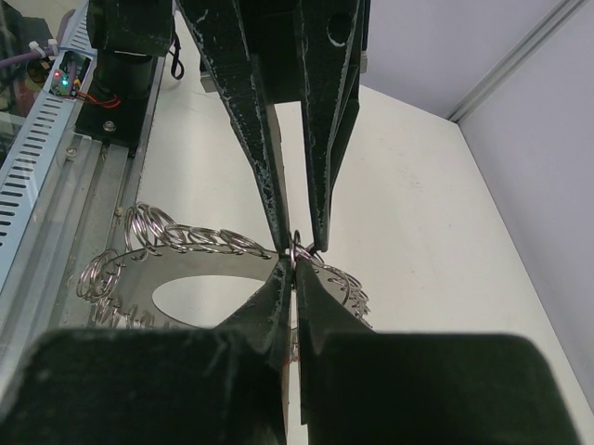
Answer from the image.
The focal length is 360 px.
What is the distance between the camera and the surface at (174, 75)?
Roughly 0.540 m.
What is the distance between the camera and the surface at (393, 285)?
Roughly 0.514 m.
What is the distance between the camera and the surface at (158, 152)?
Roughly 0.460 m.
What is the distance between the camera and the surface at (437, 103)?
Roughly 0.931 m.
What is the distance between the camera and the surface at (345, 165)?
Roughly 0.614 m.
